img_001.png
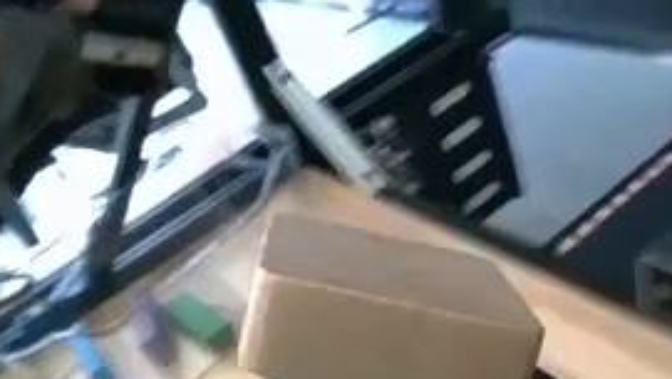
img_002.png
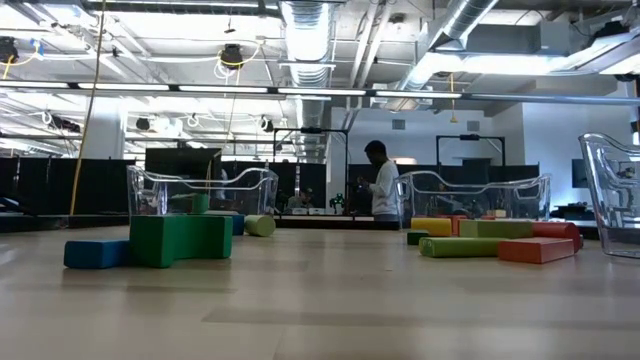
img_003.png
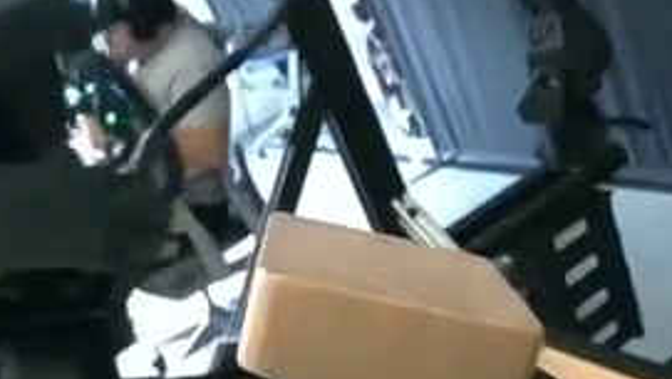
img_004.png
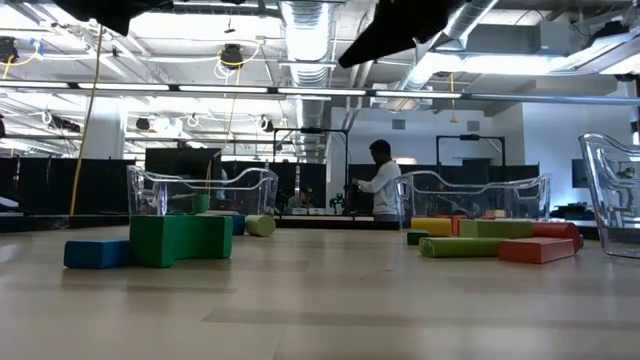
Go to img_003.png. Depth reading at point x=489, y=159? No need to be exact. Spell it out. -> Three thousand one hundred sixty millimetres
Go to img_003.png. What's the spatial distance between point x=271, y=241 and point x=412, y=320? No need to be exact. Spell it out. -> Twenty-one millimetres
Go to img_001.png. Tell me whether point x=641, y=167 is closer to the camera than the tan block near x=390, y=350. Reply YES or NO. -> NO
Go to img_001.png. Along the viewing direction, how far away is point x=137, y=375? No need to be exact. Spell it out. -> Five hundred ninety-one millimetres
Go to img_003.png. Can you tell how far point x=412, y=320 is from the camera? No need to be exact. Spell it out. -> Eighty millimetres
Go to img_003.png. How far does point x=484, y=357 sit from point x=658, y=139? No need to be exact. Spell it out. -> Two thousand five hundred ninety-nine millimetres
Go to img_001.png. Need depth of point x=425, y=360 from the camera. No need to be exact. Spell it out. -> Eighty millimetres
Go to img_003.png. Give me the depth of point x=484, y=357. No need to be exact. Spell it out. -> Eighty millimetres
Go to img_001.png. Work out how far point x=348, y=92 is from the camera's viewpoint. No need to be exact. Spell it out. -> Eight hundred twenty-four millimetres
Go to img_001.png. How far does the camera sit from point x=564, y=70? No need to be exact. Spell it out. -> Two thousand five hundred thirty-three millimetres
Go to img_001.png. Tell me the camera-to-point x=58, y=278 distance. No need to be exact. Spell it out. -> Seven hundred four millimetres
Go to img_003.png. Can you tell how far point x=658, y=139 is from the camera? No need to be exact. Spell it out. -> Two thousand four hundred eighty-three millimetres
